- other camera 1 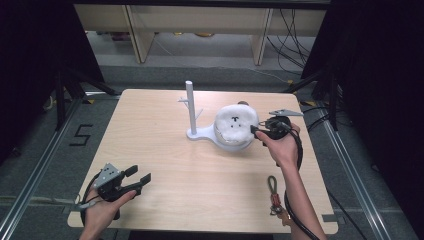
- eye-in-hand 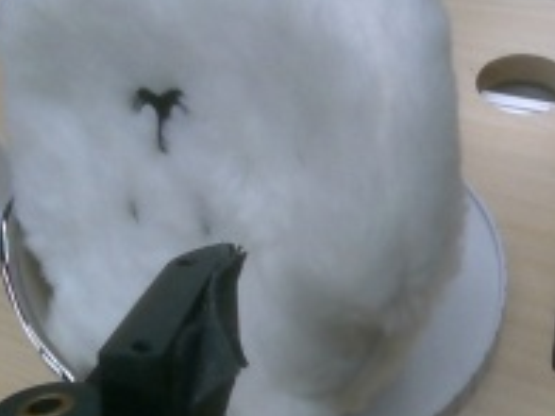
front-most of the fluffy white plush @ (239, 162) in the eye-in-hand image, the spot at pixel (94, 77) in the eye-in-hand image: The fluffy white plush @ (239, 162) in the eye-in-hand image
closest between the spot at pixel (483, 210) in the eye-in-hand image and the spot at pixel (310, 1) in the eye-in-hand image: The spot at pixel (310, 1) in the eye-in-hand image
